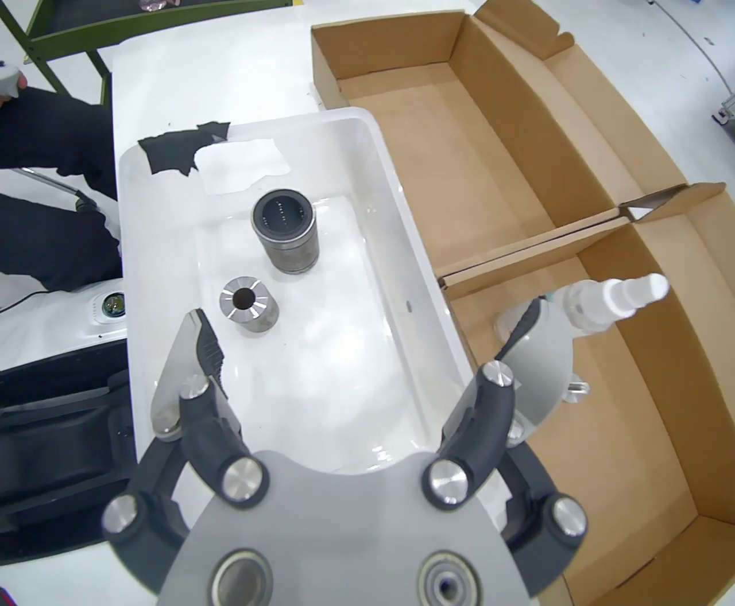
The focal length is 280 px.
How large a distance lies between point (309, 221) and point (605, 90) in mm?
515

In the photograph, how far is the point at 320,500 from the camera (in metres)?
0.054

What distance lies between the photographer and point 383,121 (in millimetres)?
339

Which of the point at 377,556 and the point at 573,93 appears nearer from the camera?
the point at 377,556

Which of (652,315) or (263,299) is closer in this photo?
(263,299)

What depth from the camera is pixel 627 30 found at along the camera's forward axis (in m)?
1.541

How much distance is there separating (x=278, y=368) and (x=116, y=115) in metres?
0.375

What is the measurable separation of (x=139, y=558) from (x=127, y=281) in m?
0.160

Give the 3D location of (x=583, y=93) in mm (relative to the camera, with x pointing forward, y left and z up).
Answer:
(393, -352, 303)

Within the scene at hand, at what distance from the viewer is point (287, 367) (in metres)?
0.249

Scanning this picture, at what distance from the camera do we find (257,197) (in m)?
0.274

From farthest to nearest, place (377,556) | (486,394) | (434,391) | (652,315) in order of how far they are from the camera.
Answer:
(652,315) > (434,391) > (486,394) > (377,556)

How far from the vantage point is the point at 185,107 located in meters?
0.330

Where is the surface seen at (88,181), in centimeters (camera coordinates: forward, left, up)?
(52.8, 55.5, 21.9)

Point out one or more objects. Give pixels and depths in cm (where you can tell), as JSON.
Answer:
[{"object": "white dropper bottle", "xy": [602, 298], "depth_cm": 16.4}, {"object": "dark cylindrical bearing", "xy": [286, 228]}, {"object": "small silver collet", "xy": [247, 304], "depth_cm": 22.6}]

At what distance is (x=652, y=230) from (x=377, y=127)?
0.292 meters

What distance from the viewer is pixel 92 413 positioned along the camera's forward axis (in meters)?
0.489

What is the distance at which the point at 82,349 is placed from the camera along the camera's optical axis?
45.0 centimetres
